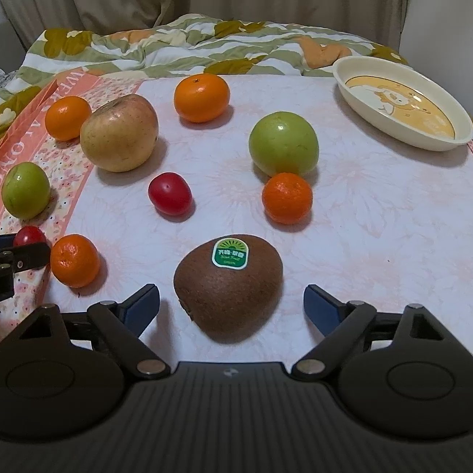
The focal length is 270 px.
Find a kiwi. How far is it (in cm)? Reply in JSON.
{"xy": [229, 287], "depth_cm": 13.3}
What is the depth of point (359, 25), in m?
1.052
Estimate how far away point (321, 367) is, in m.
0.056
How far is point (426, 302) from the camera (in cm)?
15.2
